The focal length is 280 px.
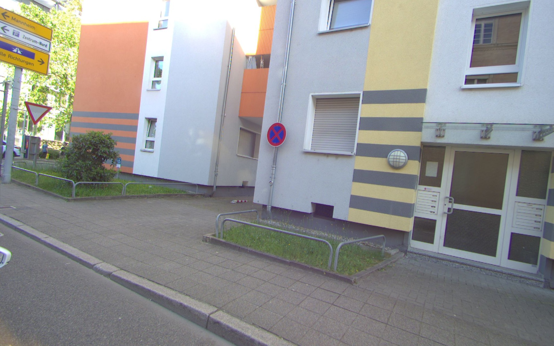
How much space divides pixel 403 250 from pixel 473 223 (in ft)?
4.49

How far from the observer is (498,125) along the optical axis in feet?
16.7

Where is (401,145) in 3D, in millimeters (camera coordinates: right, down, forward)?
(2525, -701, 5849)

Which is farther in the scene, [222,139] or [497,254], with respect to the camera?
[222,139]

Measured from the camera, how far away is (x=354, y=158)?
20.7 feet

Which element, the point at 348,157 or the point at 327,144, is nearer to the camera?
the point at 348,157

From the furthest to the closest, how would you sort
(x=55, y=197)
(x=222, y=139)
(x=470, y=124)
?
1. (x=222, y=139)
2. (x=55, y=197)
3. (x=470, y=124)

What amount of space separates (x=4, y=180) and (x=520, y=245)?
1518cm

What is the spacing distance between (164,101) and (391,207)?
11.2 meters

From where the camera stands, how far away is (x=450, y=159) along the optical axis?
18.9ft

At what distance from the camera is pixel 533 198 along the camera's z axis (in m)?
5.14

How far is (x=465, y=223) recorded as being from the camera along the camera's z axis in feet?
18.2

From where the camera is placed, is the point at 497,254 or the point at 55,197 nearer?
the point at 497,254

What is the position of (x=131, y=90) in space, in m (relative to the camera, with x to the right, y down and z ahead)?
(-7.19, -4.25, 13.99)

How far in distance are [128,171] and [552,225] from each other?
1505 cm

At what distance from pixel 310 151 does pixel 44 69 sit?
9.87 meters

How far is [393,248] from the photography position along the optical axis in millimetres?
5999

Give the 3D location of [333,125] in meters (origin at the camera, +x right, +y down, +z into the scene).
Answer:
(1.33, -1.29, 6.86)

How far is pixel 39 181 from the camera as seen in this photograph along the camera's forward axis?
9484 millimetres

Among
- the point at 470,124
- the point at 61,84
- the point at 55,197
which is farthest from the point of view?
the point at 61,84

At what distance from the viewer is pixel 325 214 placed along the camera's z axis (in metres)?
6.91

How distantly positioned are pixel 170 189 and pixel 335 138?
284 inches

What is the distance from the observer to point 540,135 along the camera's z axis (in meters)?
4.76
